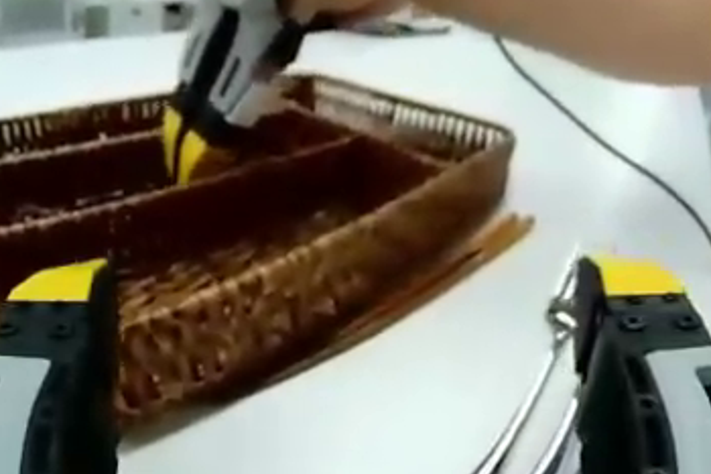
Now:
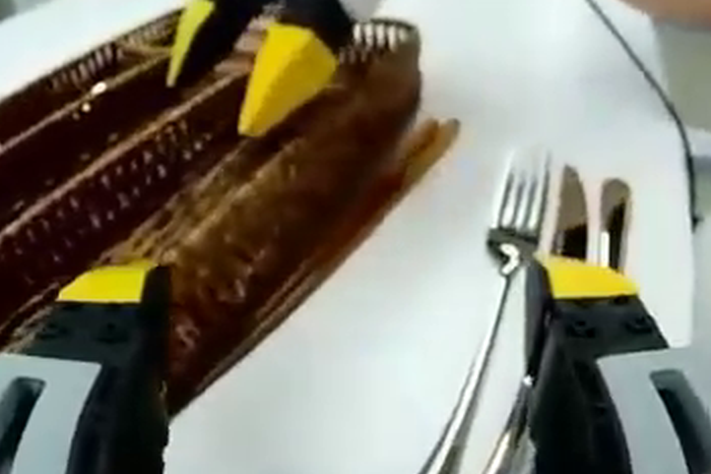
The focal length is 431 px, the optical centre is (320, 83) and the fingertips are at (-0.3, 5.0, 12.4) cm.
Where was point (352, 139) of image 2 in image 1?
[449, 208]
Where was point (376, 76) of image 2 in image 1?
[469, 165]
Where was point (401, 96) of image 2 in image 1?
[489, 186]
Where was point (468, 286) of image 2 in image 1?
[527, 344]
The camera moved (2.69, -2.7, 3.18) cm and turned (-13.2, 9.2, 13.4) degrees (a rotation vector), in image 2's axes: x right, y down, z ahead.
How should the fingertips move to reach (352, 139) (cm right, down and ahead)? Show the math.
Match in image 1: (449, 208)
Lens distortion: too large to triangulate
Depth by eye ≈ 21.4 cm
Right of the camera = (x - centre x) · depth / focal length = (352 - 320) · 21.4 / 431 = 1.6 cm
Down from the camera = (y - centre y) · depth / focal length = (139 - 83) · 21.4 / 431 = 2.8 cm
Offset = (right, down, depth) - fingertips = (1.6, 2.8, 21.4) - (-0.3, 5.0, 12.4) = (1.9, -2.2, 9.0) cm
Is that point where the fingertips would close? no
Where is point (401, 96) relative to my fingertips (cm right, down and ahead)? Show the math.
Match in image 1: (489, 186)
Lens distortion: too large to triangulate
Depth by eye ≈ 25.8 cm
Right of the camera = (x - centre x) · depth / focal length = (401 - 320) · 25.8 / 431 = 4.8 cm
Down from the camera = (y - centre y) · depth / focal length = (96 - 83) · 25.8 / 431 = 0.8 cm
Offset = (right, down, depth) - fingertips = (4.8, 0.8, 25.8) - (-0.3, 5.0, 12.4) = (5.1, -4.2, 13.4) cm
Is that point where the fingertips would close? no
